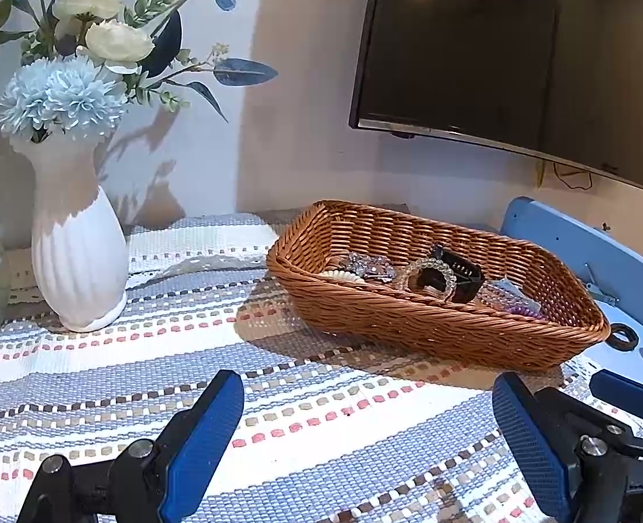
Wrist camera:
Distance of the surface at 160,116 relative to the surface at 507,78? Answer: about 407 millimeters
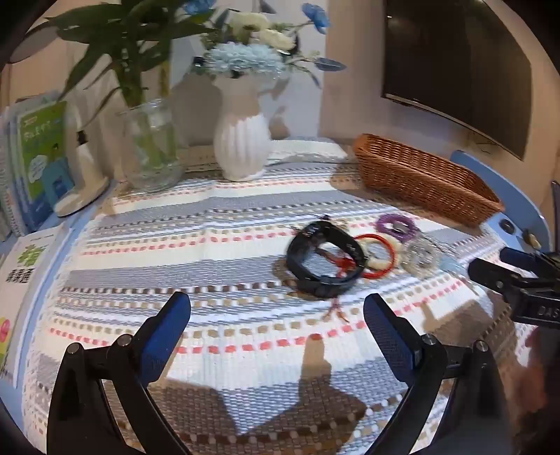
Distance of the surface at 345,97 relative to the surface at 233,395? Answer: about 535 millimeters
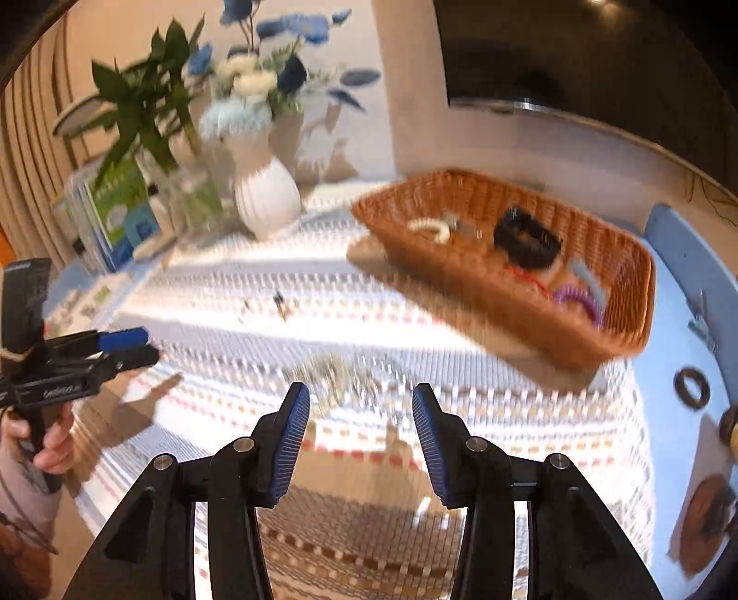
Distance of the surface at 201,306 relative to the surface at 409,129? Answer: about 385 millimeters
